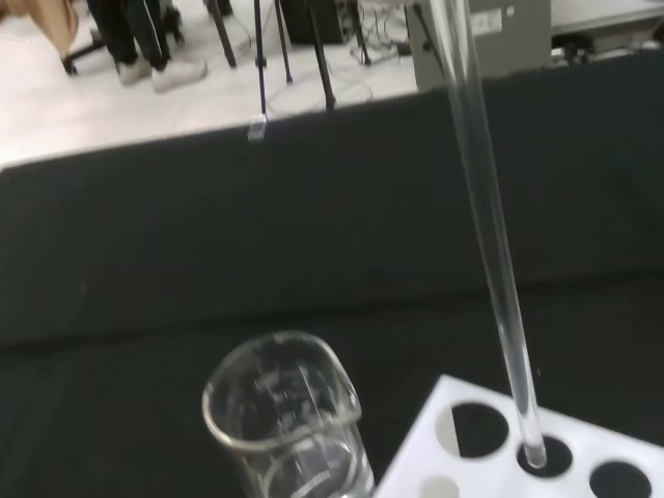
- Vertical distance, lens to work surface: 32 centimetres
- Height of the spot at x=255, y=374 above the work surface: 8 centimetres
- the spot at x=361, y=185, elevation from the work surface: 0 centimetres
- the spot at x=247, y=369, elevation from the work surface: 9 centimetres
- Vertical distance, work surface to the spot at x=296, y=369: 8 centimetres
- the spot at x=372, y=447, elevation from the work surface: 0 centimetres
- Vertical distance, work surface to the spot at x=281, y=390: 6 centimetres
